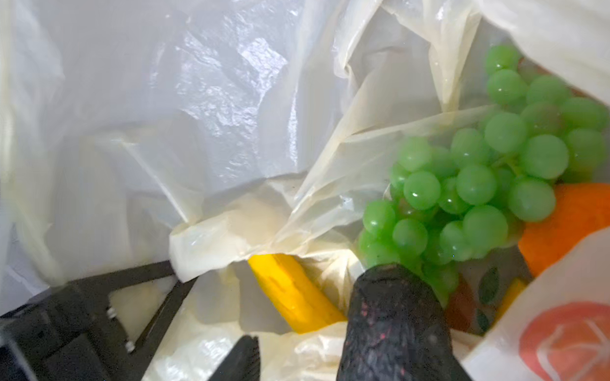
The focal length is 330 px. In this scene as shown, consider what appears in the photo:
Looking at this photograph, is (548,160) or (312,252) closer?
(548,160)

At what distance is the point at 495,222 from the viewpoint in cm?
14.0

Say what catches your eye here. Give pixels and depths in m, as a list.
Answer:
- dark avocado [389, 352]: 0.127 m
- orange [577, 220]: 0.131 m
- banana [293, 297]: 0.225 m

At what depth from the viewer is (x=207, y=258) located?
0.755 ft

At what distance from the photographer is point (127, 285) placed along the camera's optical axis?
0.22 m

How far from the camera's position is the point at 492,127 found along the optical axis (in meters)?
0.15

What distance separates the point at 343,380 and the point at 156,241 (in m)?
0.17

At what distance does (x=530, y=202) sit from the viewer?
0.14m

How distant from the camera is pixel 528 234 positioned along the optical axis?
5.67 inches

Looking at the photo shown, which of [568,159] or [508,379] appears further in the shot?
[568,159]

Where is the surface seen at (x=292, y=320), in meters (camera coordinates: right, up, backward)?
(-0.007, -0.079, -0.225)

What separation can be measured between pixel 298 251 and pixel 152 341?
0.10 meters

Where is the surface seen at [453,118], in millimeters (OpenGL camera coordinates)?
(89, 40, -184)

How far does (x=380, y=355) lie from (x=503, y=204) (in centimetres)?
8.3

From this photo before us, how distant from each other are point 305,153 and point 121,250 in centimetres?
13.0

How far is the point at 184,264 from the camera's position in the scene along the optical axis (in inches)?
9.23

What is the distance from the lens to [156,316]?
0.23 meters
